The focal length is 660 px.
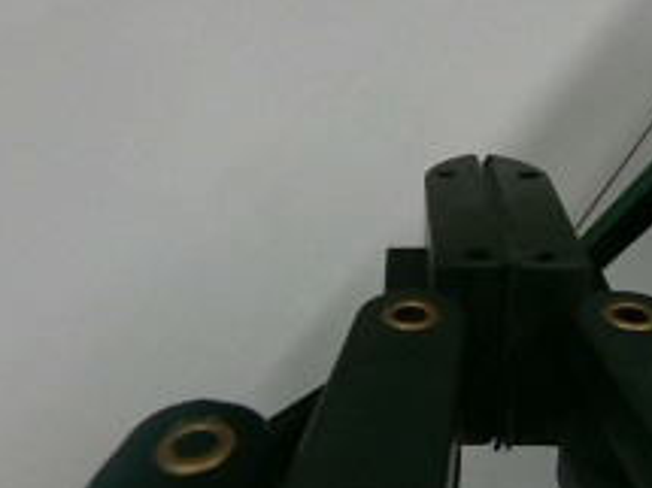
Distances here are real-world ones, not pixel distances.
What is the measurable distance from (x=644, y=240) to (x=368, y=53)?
0.308 ft

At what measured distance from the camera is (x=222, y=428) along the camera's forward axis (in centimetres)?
6.4

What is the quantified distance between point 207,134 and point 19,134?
0.147 feet

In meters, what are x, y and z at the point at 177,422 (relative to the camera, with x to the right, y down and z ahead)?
(-0.014, 0.017, 0.066)

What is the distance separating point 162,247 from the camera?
14.8 cm

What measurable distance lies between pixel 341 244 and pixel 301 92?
5.3 cm

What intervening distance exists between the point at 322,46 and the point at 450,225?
11.8cm

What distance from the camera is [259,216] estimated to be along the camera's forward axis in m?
0.15

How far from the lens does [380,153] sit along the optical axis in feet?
0.53

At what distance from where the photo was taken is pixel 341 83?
0.18 meters

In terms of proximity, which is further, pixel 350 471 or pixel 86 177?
pixel 86 177

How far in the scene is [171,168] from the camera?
0.16m

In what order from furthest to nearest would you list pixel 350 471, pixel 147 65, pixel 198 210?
1. pixel 147 65
2. pixel 198 210
3. pixel 350 471

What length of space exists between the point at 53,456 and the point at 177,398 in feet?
0.07

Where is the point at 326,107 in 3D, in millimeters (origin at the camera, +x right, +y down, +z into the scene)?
(1, -36, 174)

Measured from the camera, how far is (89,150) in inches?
6.66

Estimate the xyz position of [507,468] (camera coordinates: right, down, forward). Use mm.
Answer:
(31, 38, 108)

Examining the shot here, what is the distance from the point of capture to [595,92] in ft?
0.57

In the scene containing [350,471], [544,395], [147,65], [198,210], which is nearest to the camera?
[350,471]

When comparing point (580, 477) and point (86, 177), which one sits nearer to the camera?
point (580, 477)

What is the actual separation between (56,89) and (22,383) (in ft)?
0.28

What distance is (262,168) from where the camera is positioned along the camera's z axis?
162mm

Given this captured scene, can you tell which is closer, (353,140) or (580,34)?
(353,140)
